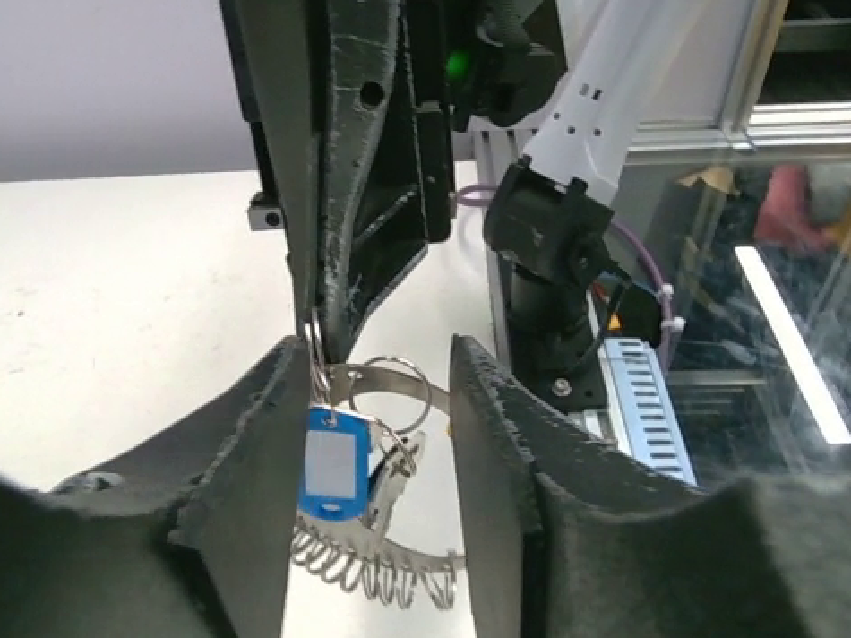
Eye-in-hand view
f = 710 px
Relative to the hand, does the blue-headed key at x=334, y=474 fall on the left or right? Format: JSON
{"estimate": "left"}

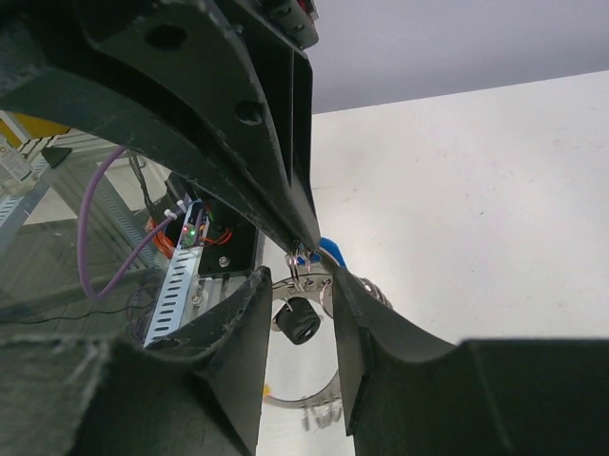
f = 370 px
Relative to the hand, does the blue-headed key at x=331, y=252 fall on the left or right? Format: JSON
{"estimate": "right"}

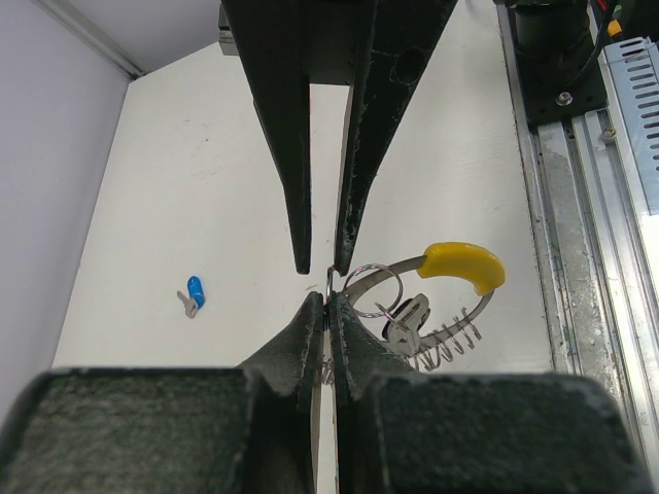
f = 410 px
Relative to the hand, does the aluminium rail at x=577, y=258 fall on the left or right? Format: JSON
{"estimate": "right"}

